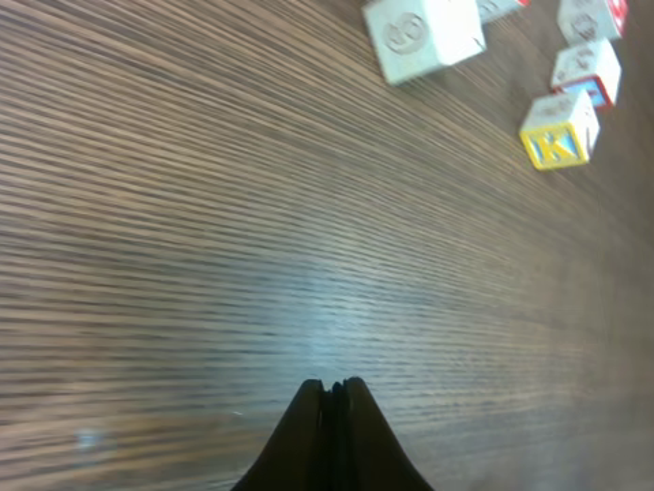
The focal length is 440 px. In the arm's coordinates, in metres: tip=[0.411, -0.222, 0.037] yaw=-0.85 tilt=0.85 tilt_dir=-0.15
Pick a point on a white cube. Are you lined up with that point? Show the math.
White cube: at (587, 70)
Going straight down, the gripper lands at: (226, 365)
Gap right in the picture ≈ 0.214 m
Gap up in the picture ≈ 0.147 m
Picture right, in the arm's axes = (cos(yaw), sin(yaw)) = (cos(-0.85), sin(-0.85)) = (0.660, -0.751)
Picture up, in the arm's axes = (-sin(yaw), cos(yaw)) = (0.751, 0.660)
Move = gap right × picture right + gap up × picture up = 0.214 × (0.660, -0.751) + 0.147 × (0.751, 0.660) = (0.252, -0.064) m
New position = tip + move = (0.411, -0.222) + (0.252, -0.064) = (0.663, -0.286) m
Distance to move = √(0.252² + (-0.064)²) = 0.260 m
Lined up (within 0.02 m)? 0.260 ≥ 0.02, so no
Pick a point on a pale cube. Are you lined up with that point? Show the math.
Pale cube: at (560, 128)
Going straight down, the gripper lands at: (226, 365)
Gap right in the picture ≈ 0.180 m
Gap up in the picture ≈ 0.105 m
Picture right, in the arm's axes = (cos(yaw), sin(yaw)) = (cos(-0.85), sin(-0.85)) = (0.660, -0.751)
Picture up, in the arm's axes = (-sin(yaw), cos(yaw)) = (0.751, 0.660)
Move = gap right × picture right + gap up × picture up = 0.180 × (0.660, -0.751) + 0.105 × (0.751, 0.660) = (0.198, -0.066) m
New position = tip + move = (0.411, -0.222) + (0.198, -0.066) = (0.609, -0.288) m
Distance to move = √(0.198² + (-0.066)²) = 0.209 m
Lined up (within 0.02 m)? 0.209 ≥ 0.02, so no
